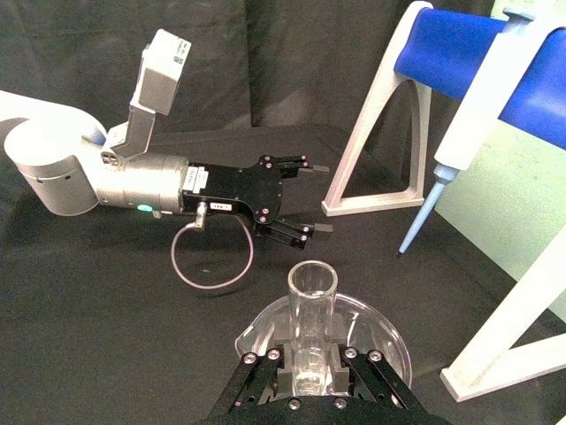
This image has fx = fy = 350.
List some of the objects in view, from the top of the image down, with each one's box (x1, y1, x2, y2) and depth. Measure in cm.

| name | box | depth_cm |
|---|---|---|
| white and blue rack | [322, 2, 566, 401] | 25.5 |
| white and blue pipette | [398, 8, 552, 256] | 24.9 |
| clear glass beaker | [288, 260, 338, 396] | 12.3 |

